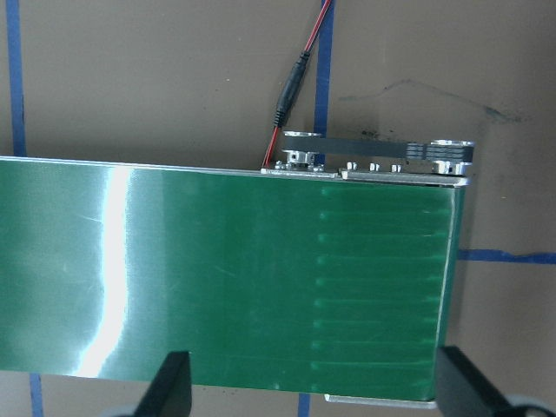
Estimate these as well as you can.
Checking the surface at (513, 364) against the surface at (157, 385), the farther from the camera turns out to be the surface at (513, 364).
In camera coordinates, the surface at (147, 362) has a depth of 11.0 inches.
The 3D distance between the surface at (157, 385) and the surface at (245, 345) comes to 6.3 inches.
